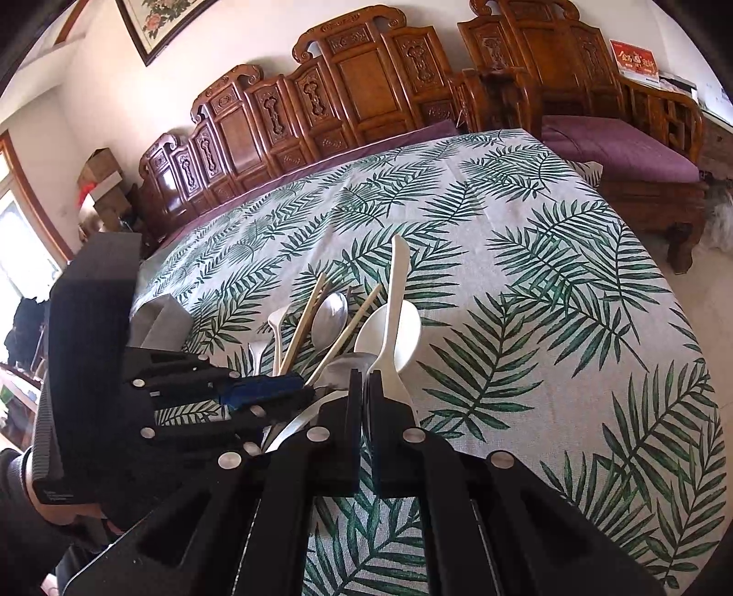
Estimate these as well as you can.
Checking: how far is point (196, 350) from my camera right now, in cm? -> 29.8
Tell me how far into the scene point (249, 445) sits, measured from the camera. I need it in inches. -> 4.5
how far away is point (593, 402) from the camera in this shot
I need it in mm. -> 119
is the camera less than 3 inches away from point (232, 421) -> No
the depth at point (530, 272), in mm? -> 199
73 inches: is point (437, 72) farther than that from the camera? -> No
